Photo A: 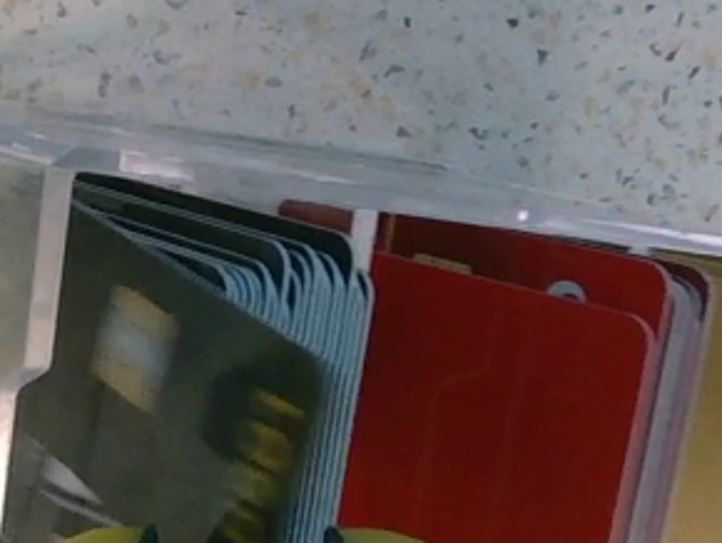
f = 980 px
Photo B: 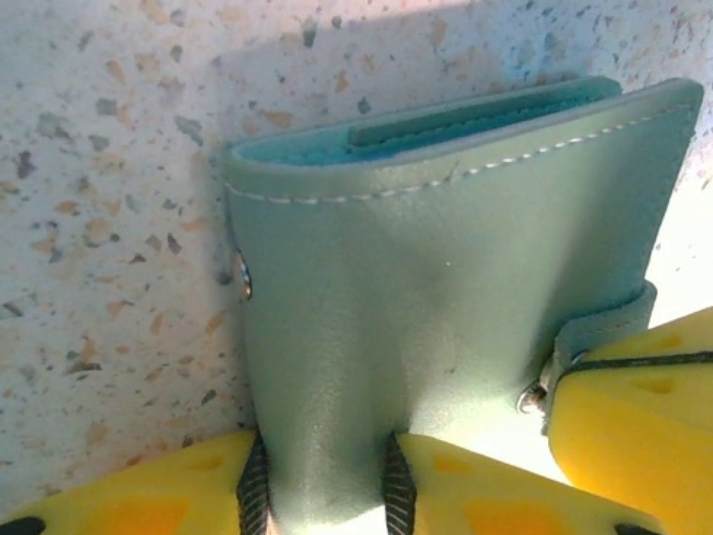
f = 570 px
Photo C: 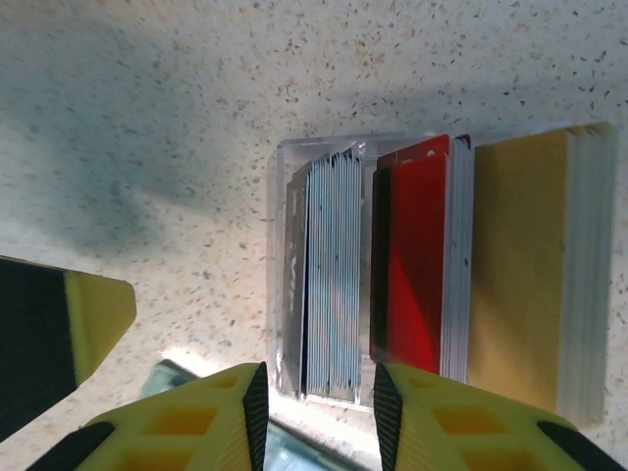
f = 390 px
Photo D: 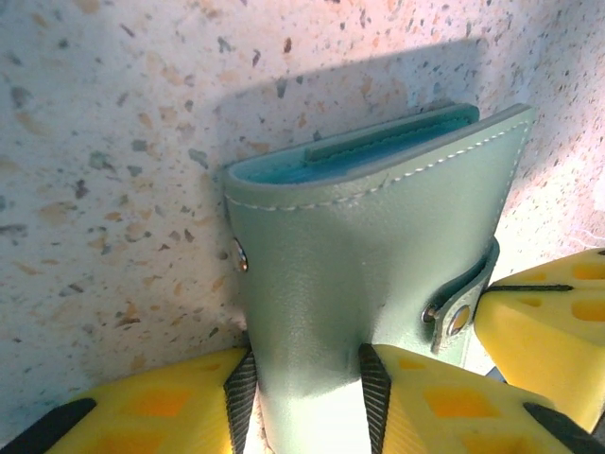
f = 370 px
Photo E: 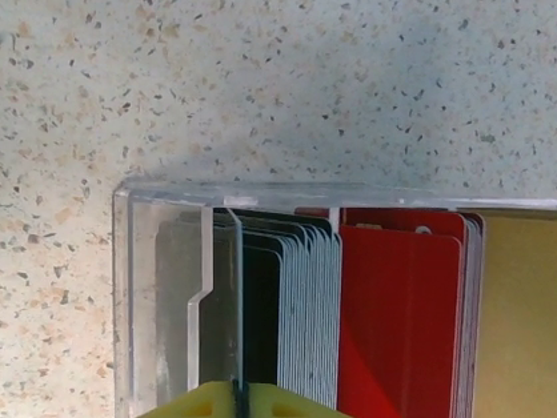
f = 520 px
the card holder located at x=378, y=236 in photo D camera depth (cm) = 7.2
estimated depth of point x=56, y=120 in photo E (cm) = 15.5
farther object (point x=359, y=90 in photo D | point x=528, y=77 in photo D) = point x=528, y=77 in photo D
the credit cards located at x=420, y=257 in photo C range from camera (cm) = 13.7
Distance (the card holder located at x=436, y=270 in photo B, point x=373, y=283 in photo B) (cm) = 1.0
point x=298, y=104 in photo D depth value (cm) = 7.0
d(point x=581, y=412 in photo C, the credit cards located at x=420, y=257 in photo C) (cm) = 6.4
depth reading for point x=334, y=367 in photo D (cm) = 8.8
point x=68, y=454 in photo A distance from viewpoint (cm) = 10.5
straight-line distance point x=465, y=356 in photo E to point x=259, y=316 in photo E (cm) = 5.7
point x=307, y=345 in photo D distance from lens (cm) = 7.9
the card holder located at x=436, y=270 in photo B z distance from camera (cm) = 7.6
